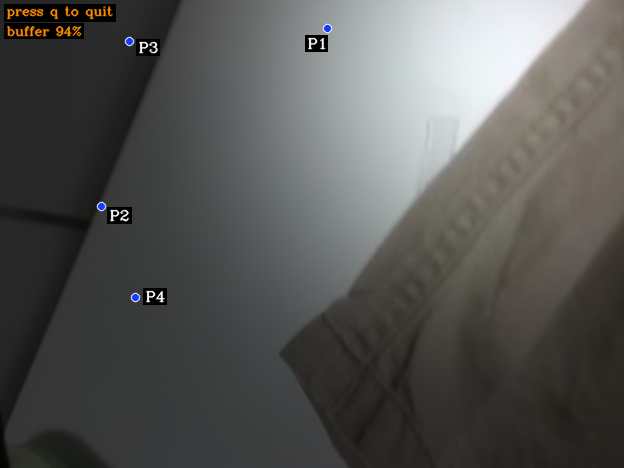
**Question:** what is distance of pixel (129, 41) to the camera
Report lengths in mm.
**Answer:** 347

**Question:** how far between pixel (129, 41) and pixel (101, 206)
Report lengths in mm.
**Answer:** 68

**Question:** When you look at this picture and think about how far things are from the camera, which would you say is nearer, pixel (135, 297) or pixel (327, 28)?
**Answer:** pixel (327, 28)

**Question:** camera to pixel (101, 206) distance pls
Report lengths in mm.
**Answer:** 366

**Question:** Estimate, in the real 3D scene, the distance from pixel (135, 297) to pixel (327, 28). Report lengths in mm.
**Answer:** 130

